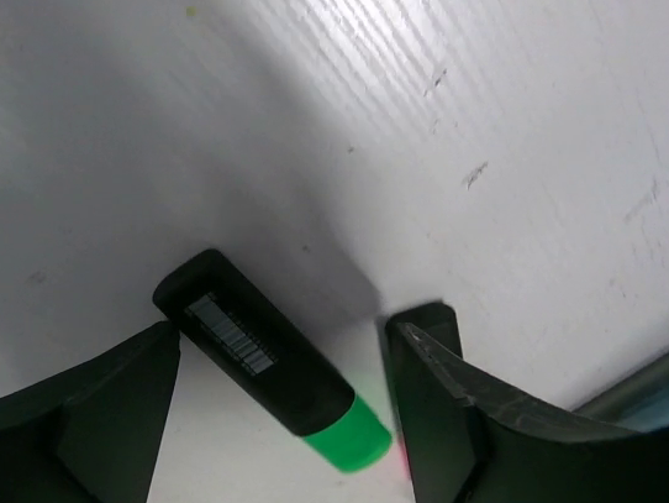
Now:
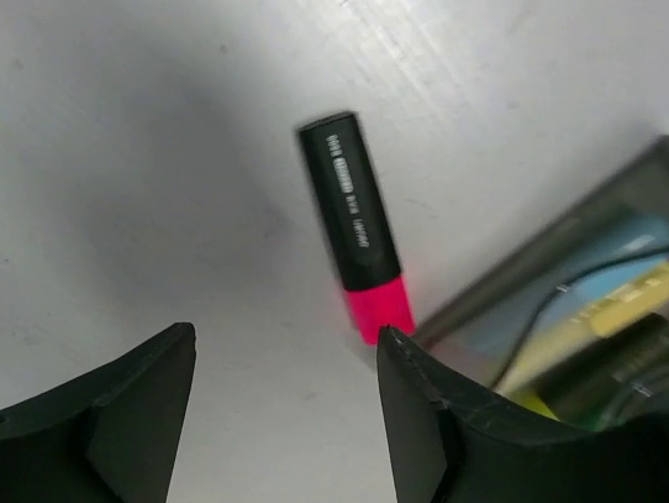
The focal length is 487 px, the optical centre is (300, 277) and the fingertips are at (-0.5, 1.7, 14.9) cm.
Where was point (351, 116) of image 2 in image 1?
[446, 307]
